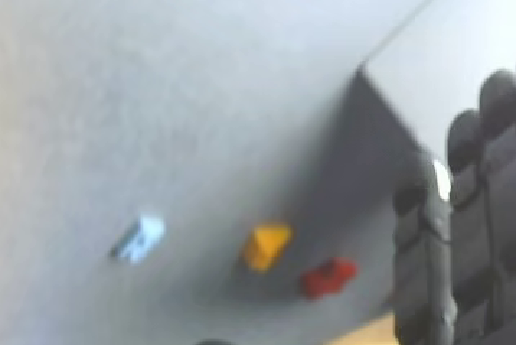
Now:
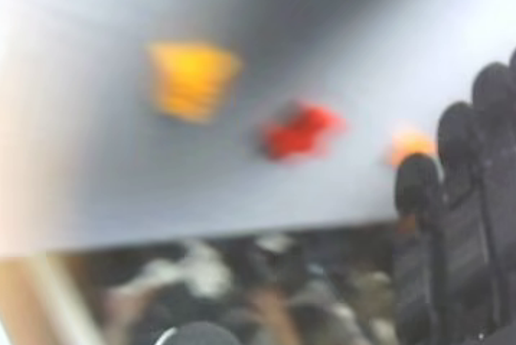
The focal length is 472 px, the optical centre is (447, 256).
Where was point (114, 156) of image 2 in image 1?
[209, 294]
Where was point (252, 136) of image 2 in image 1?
[298, 282]
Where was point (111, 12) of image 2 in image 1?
[239, 214]
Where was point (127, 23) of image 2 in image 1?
[245, 220]
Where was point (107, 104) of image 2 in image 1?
[217, 263]
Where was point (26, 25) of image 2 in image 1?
[193, 222]
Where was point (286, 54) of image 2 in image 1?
[330, 231]
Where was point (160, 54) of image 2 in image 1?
[257, 234]
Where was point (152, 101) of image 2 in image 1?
[243, 260]
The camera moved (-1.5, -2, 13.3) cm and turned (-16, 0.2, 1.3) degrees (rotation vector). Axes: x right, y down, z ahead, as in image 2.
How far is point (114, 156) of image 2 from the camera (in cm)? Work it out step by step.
Match in image 1: (209, 294)
Lens distortion: small
Without the rotation = (209, 294) rotated by (16, -0.2, -1.3) degrees = (203, 166)
Disparity in x = 203 − 114 = 89 px
Pixels from centre = 203 − 447 = -244 px
Depth = (focal length × move right − pixels from centre × move ahead) ÷ disparity = (472 × (-1.5) − (-244) × 13.3) ÷ 89 = (-708 − (-3245.2)) ÷ 89 = 2537.2 ÷ 89 = 28.5 cm
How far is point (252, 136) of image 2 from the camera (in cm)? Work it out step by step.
Match in image 1: (298, 282)
Lens distortion: small
Without the rotation = (298, 282) rotated by (16, -0.2, -1.3) degrees = (292, 152)
Disparity in x = 292 − 252 = 40 px
Pixels from centre = 292 − 447 = -155 px
Depth = (focal length × move right − pixels from centre × move ahead) ÷ disparity = (472 × (-1.5) − (-155) × 13.3) ÷ 40 = (-708 − (-2061.5)) ÷ 40 = 1353.5 ÷ 40 = 33.8 cm
